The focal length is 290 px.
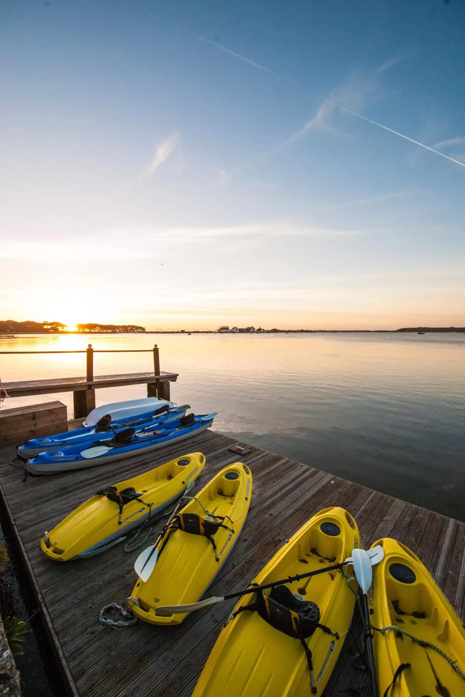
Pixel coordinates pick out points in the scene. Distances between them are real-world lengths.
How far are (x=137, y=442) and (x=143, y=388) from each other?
17.1m

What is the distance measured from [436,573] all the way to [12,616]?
5426 mm

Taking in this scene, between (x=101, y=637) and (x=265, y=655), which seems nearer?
(x=265, y=655)

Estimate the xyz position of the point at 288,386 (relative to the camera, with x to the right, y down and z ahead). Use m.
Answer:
(4.07, 2.74, 20.81)

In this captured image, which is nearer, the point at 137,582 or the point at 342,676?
the point at 342,676

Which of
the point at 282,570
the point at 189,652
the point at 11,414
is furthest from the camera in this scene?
the point at 11,414

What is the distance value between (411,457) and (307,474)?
5.93m

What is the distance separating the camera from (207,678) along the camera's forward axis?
2.21 m

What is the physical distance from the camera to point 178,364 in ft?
109

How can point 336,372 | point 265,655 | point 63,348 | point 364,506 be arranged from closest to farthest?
point 265,655 < point 364,506 < point 336,372 < point 63,348

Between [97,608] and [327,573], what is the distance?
2.65 m

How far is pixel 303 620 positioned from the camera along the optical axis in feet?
7.92

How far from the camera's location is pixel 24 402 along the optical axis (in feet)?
58.2

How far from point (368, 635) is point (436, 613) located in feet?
2.53

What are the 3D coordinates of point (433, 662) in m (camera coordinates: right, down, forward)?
(1.71, 2.68, 2.44)

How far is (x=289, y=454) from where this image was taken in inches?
400

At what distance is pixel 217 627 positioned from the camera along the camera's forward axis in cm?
306

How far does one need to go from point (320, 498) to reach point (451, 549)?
6.57ft

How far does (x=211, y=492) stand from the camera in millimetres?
4934

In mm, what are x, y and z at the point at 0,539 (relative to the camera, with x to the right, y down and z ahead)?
(-4019, 3314, 4977)

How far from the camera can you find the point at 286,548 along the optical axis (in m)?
3.47

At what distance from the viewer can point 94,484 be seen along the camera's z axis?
577 cm

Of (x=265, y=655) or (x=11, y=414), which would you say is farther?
(x=11, y=414)
